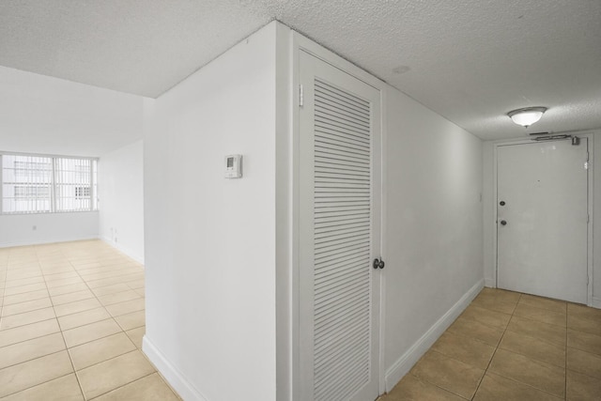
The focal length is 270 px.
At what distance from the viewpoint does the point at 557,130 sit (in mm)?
3406

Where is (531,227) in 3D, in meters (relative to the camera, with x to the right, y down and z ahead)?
(3.30, 0.39, 3.87)

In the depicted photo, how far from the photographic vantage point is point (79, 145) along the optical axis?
5.88 meters

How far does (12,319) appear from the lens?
3.04 metres

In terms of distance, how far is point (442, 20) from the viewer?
123 centimetres

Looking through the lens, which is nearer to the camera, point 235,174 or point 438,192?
point 235,174

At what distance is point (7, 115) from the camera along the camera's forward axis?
3512 mm

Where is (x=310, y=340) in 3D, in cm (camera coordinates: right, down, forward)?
(5, 73, 141)

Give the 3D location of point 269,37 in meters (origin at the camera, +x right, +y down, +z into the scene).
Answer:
(-0.15, -0.77, 1.27)

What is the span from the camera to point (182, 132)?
1.92 metres

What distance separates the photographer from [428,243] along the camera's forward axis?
2.56 m

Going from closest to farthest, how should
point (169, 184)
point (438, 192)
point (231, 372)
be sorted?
point (231, 372) → point (169, 184) → point (438, 192)

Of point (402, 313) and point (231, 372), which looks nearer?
point (231, 372)

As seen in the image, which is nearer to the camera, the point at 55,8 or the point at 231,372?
the point at 55,8

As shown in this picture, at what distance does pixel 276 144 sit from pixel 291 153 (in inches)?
3.7

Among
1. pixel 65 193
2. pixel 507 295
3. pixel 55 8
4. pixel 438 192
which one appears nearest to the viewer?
pixel 55 8

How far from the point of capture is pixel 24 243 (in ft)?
22.9

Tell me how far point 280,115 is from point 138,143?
5.31m

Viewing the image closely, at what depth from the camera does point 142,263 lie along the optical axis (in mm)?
5359

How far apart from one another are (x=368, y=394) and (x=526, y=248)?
3.54 meters

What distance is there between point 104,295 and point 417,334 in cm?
403

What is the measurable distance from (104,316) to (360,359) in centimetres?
304

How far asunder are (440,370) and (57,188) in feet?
32.0
